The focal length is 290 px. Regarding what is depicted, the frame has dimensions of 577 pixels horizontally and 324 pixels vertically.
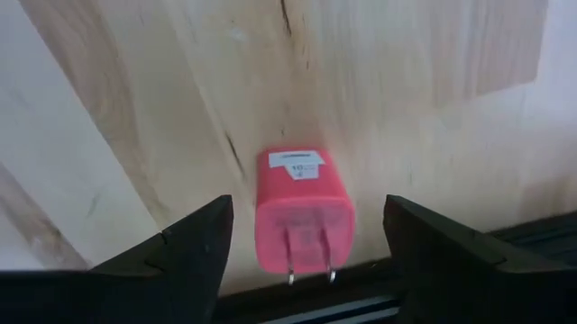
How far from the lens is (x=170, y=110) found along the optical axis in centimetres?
12.1

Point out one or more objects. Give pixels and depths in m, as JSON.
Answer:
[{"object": "pink-red plug", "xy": [301, 211], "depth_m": 0.096}]

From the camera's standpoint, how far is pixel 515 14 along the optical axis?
11.2cm

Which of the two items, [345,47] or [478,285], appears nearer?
[478,285]

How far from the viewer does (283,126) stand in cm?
12.7

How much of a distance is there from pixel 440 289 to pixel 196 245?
6.3 centimetres

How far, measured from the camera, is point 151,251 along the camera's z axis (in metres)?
0.065

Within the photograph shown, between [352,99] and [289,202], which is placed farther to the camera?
[352,99]

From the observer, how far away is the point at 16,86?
0.370 ft

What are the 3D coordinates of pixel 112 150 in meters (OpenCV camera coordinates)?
(-0.077, -0.004, 0.129)

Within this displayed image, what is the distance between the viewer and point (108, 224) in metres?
0.150

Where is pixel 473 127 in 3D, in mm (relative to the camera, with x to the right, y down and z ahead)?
(87, -16, 136)

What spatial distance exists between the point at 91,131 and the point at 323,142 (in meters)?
0.100

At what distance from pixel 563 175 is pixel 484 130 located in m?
0.060

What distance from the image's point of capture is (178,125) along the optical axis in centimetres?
12.4

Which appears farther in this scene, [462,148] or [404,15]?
[462,148]

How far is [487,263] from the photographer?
0.197 feet

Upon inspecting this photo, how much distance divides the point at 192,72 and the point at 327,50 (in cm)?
5.3
